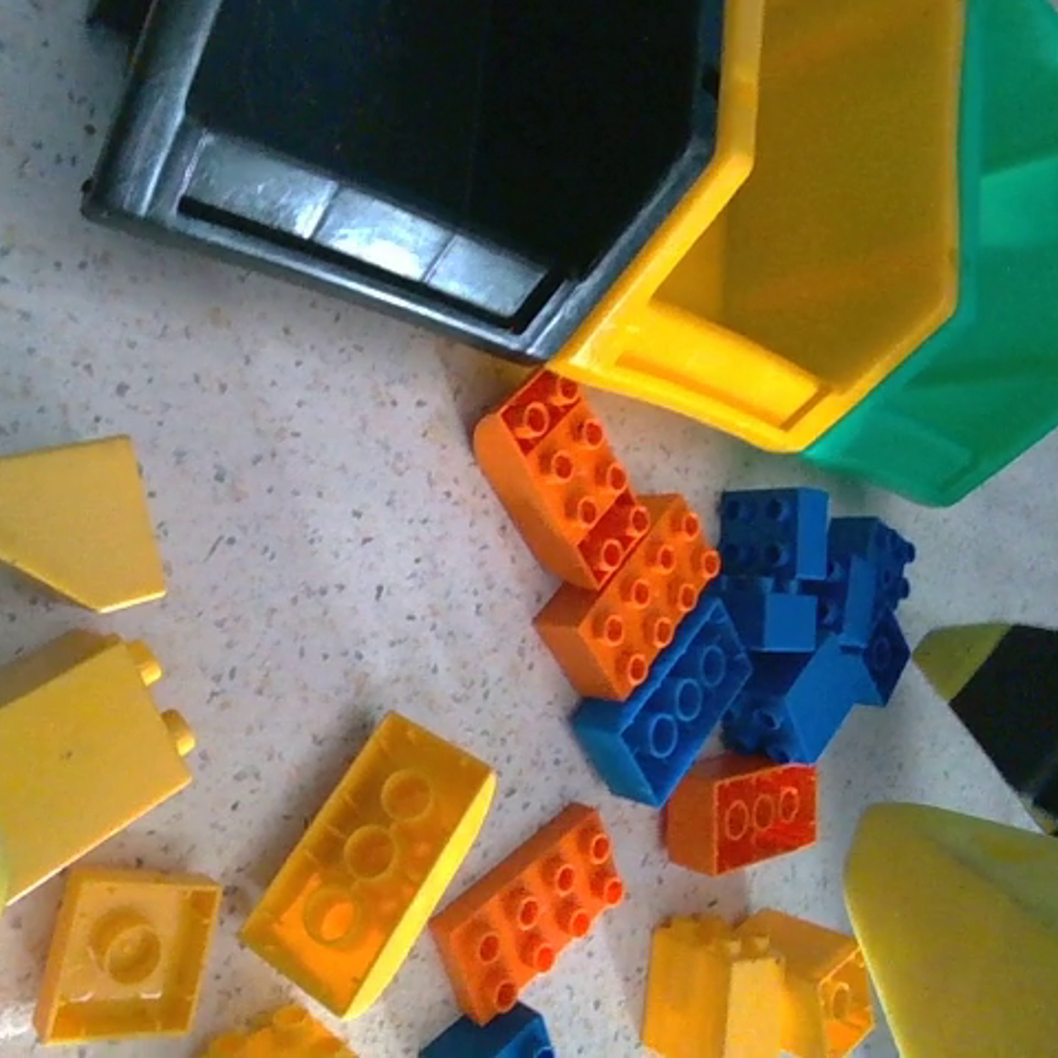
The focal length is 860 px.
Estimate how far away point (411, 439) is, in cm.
23.8
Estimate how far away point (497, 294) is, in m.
0.210
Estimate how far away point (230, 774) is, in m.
0.205
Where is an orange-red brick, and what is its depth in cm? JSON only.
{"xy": [530, 911], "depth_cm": 24.6}
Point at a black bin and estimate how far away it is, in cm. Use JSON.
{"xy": [430, 135], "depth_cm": 24.1}
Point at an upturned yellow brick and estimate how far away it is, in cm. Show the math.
Location: (369, 860)
Endpoints: (296, 984), (452, 746)
Size in the image = sqrt((452 - 296)^2 + (984 - 746)^2) = 285 px
Real size: about 6.3 cm
Distance = focal length * real size / size in the image = 860 * 6.3 / 285 = 19.0 cm
